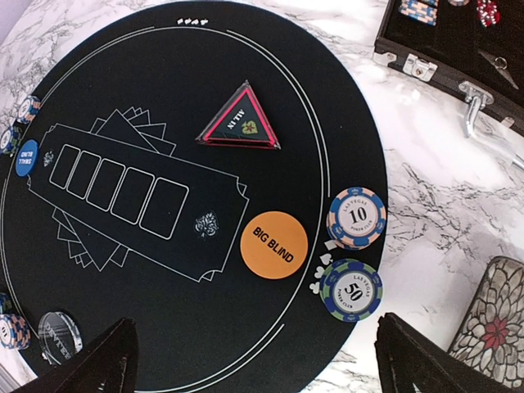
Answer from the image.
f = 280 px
[INFO] closer one (the red-edged triangle, the blue button @ column 28, row 155): red-edged triangle
[INFO] distance between the red-edged triangle @ column 241, row 124 and the orange BIG BLIND button @ column 273, row 241 (centimeters): 10
[INFO] viewer distance to the orange BIG BLIND button @ column 273, row 241 (centimeters): 20
